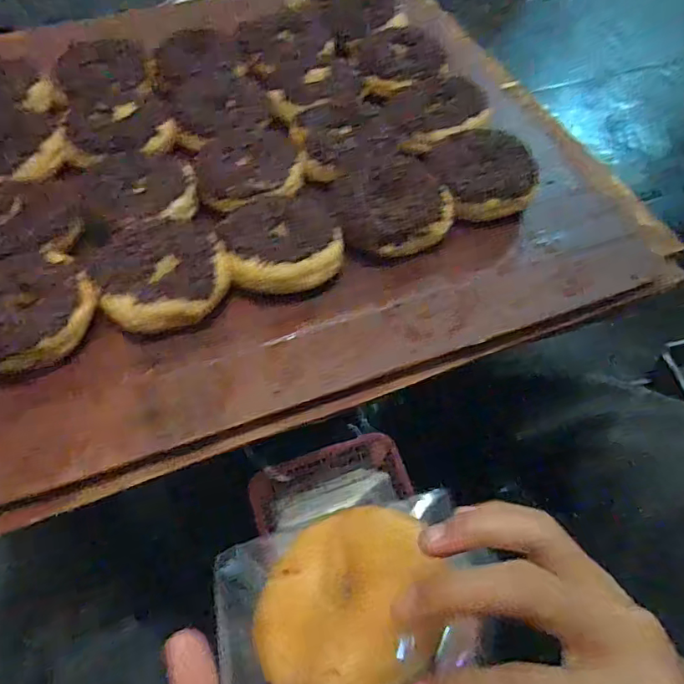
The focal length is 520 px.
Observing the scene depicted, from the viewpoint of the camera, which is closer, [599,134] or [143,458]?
[143,458]

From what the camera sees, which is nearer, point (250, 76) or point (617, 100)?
point (250, 76)

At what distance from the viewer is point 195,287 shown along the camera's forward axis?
0.370m

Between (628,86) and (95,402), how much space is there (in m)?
1.367

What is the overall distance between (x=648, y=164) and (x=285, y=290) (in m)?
1.117

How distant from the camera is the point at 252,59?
53.2cm

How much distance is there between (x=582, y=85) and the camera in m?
1.315

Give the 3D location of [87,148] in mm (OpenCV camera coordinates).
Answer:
(-223, -169, 459)

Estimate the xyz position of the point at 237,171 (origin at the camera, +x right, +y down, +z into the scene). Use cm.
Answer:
(-8.8, -14.2, 43.8)

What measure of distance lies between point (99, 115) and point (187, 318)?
0.246 meters

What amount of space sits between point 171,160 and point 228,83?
12.0 centimetres

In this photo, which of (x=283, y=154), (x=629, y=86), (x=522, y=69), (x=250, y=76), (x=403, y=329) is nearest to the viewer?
(x=403, y=329)

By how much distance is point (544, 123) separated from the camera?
0.507 meters

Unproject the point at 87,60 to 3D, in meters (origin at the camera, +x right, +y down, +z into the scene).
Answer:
(-0.252, -0.278, 0.519)

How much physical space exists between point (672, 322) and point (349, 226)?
0.469m

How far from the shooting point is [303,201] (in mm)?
418

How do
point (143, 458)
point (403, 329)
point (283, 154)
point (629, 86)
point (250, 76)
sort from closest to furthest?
point (143, 458) < point (403, 329) < point (283, 154) < point (250, 76) < point (629, 86)

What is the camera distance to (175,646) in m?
0.207

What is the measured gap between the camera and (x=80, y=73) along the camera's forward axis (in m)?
0.502

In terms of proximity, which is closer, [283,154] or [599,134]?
[283,154]

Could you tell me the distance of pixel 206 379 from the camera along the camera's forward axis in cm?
36.4

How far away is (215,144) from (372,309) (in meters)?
0.214

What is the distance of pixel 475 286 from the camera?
406 mm
